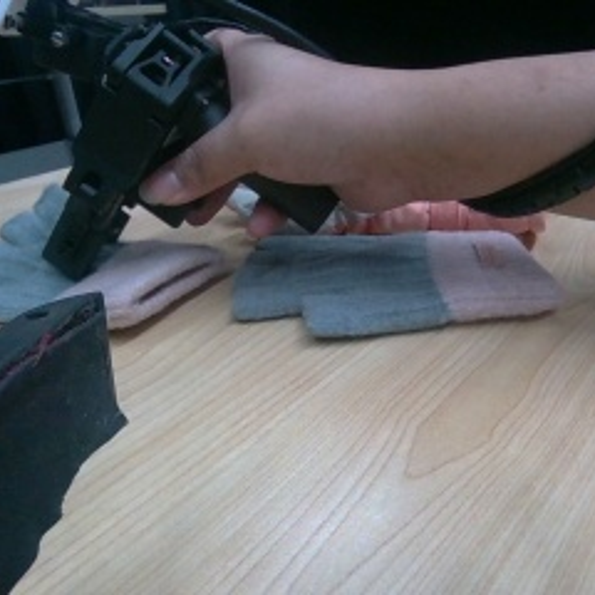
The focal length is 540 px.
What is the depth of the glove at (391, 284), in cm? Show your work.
Actual span ≈ 15.8 cm
Endpoints: (233, 288), (553, 280)
Span in pixels = √((553 - 233)² + (288 - 280)²) = 320 px
Depth = focal length × actual span / span in pixels = 540 × 15.8 / 320 = 26.7 cm
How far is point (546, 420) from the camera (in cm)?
19.2
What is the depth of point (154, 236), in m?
0.360
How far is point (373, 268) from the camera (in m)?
0.282
